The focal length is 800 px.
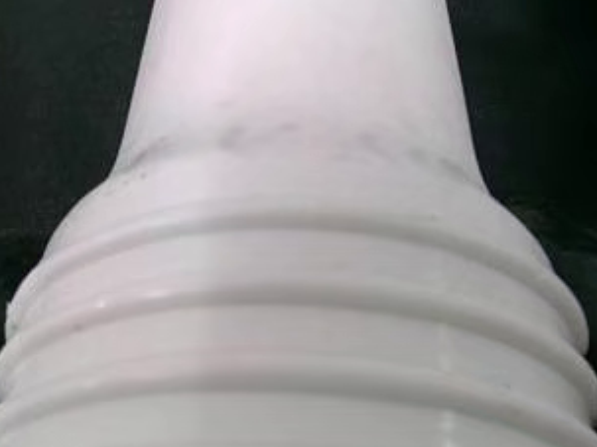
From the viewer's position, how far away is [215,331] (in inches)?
2.22

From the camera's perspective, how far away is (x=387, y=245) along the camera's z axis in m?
0.059

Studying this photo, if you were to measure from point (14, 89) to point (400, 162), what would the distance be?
96 mm

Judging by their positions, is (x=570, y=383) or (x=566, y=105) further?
(x=566, y=105)

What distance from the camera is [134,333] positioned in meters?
0.057

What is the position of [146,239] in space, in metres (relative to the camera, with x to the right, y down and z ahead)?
(-0.011, 0.001, 0.058)

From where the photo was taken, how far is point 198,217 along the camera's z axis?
58mm

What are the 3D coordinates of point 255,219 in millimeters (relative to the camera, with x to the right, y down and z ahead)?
(-3, 0, 58)

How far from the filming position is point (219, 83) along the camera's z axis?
6.9 centimetres

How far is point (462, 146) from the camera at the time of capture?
0.245 ft

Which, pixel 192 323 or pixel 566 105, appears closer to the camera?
pixel 192 323

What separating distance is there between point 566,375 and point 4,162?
0.322 feet

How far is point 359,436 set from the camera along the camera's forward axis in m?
0.056

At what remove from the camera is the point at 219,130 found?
65 mm

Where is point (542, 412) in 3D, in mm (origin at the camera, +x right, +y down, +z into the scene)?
(17, 13, 60)

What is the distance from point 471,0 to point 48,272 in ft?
0.348

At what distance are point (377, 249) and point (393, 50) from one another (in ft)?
0.078

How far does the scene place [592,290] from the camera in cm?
7.3

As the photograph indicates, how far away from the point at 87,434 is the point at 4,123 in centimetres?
9.2

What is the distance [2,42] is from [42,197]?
0.123 feet

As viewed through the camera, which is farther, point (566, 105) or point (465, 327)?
point (566, 105)
